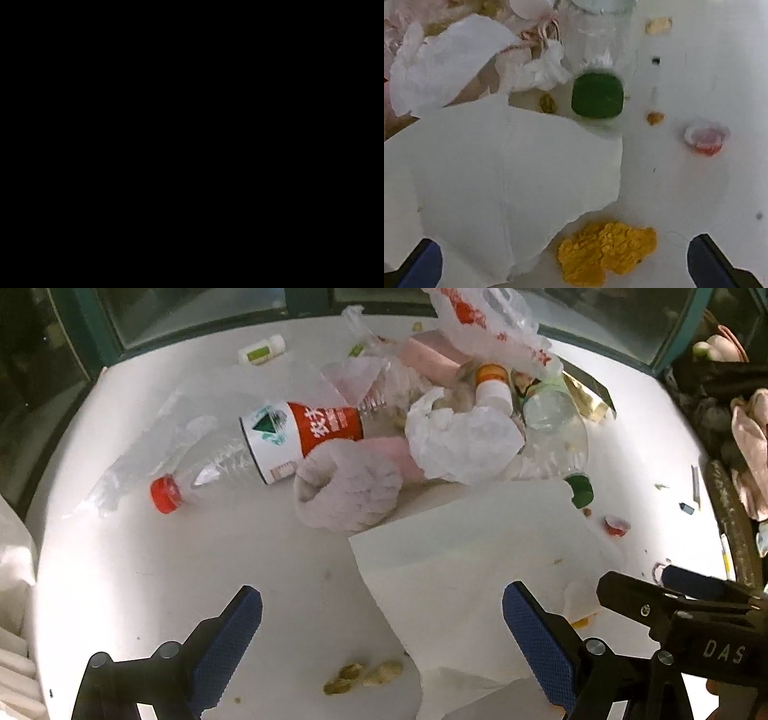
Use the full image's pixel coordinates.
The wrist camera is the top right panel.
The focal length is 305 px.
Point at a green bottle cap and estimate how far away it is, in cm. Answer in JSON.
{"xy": [597, 96], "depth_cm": 18.5}
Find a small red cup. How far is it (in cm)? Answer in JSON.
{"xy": [706, 136], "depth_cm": 19.2}
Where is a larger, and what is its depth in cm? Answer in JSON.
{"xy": [604, 253], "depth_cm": 18.3}
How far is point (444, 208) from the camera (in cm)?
13.8
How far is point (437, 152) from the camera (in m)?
0.15
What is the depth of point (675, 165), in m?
0.19
